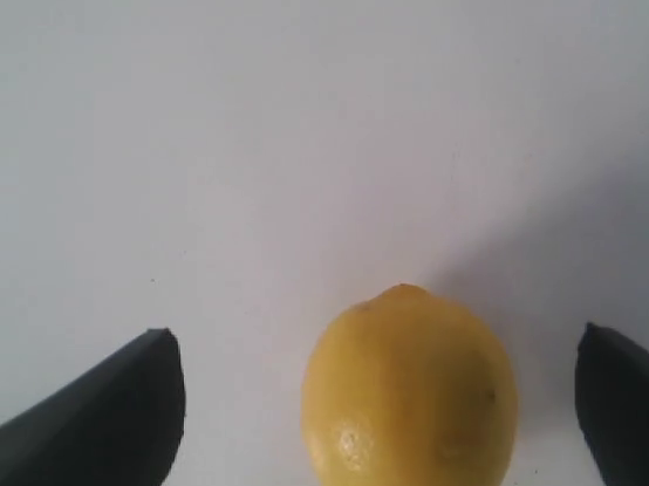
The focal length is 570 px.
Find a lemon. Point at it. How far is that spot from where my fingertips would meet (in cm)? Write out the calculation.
Where the fingertips would meet: pixel (381, 369), depth: about 12.0 cm
Lemon: pixel (410, 399), depth: about 13.7 cm
Ahead = object depth - fingertip depth = 13.7 - 12.0 = 1.7 cm
Right of the fingertips: about 0.7 cm
Down from the fingertips: about 1.2 cm
Distance = sqrt(ahead^2 + right^2 + down^2) = sqrt(1.7^2 + 0.7^2 + 1.2^2) = 2.2 cm
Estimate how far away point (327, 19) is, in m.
0.213
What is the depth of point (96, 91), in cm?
21.6
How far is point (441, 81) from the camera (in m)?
0.205
